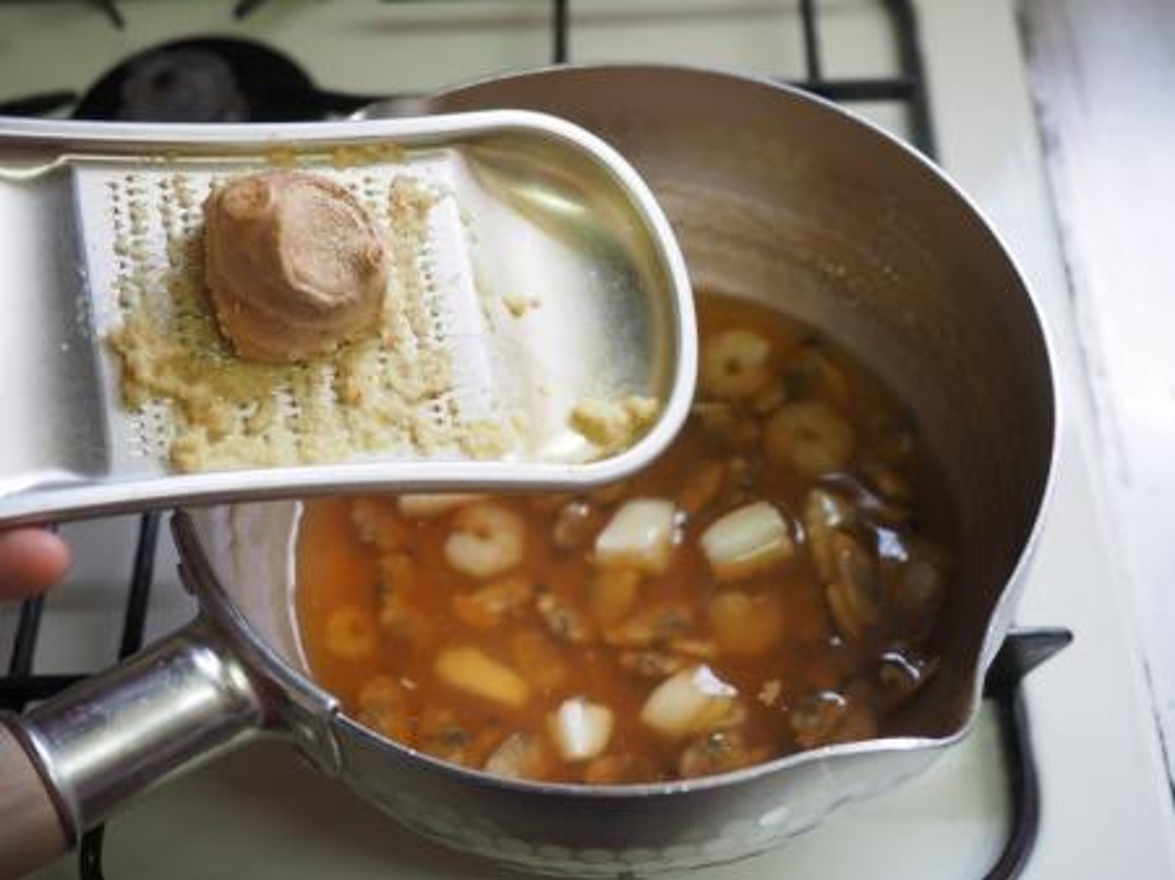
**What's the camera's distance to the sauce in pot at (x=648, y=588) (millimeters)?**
The camera sees the sauce in pot at (x=648, y=588) at a depth of 499 mm.

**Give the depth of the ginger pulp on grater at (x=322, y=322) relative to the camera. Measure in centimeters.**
In this image, the depth of the ginger pulp on grater at (x=322, y=322) is roughly 41.5 cm.

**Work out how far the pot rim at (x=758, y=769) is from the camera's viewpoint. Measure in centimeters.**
Along the camera's viewing axis, the pot rim at (x=758, y=769) is 38.6 cm out.

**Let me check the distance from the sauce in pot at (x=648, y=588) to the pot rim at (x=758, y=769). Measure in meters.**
The straight-line distance between the sauce in pot at (x=648, y=588) and the pot rim at (x=758, y=769) is 0.117 m.

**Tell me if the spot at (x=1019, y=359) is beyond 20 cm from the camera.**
Yes

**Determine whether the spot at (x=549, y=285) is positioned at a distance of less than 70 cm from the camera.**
Yes

